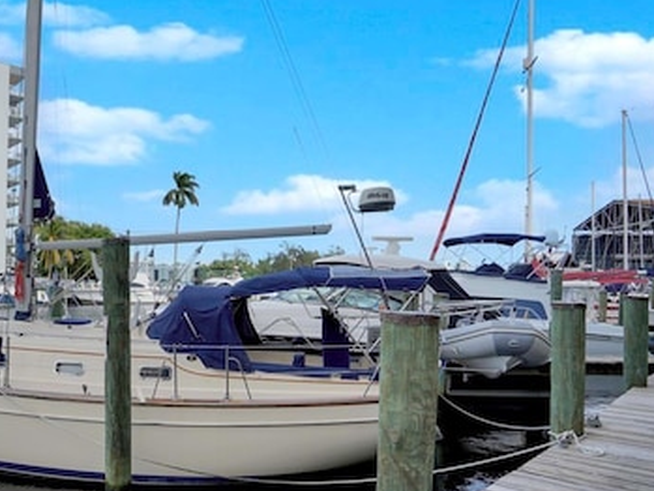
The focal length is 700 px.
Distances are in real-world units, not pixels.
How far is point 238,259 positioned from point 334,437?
190 ft

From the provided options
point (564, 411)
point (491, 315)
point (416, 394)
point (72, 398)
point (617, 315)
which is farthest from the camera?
point (617, 315)

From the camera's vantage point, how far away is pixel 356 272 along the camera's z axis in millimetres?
9900

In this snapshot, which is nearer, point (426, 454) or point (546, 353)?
point (426, 454)

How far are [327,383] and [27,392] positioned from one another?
409cm

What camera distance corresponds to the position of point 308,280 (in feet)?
31.4

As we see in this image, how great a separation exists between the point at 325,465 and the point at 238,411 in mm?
1450

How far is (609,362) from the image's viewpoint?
21233mm

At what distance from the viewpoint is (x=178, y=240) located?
33.4 feet

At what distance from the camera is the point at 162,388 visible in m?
9.50

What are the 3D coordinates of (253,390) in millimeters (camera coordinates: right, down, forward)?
(-995, 1974, 9355)

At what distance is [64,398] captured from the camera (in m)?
8.90

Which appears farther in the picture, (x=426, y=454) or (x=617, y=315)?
(x=617, y=315)

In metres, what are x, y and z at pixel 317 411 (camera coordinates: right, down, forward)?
(-0.13, 2.12, 8.90)

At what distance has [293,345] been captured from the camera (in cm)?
1099

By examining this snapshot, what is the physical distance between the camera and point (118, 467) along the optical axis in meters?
7.81

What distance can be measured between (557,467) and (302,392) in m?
4.11

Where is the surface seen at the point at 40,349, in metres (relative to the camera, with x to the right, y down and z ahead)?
(-4.27, 1.54, 9.90)

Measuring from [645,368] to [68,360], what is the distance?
8156 millimetres

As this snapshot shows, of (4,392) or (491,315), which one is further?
(491,315)

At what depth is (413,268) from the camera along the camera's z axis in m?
11.3

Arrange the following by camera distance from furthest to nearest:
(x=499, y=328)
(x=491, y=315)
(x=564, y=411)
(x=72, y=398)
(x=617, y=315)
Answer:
1. (x=617, y=315)
2. (x=491, y=315)
3. (x=499, y=328)
4. (x=72, y=398)
5. (x=564, y=411)

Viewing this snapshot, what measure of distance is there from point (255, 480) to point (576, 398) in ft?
13.5
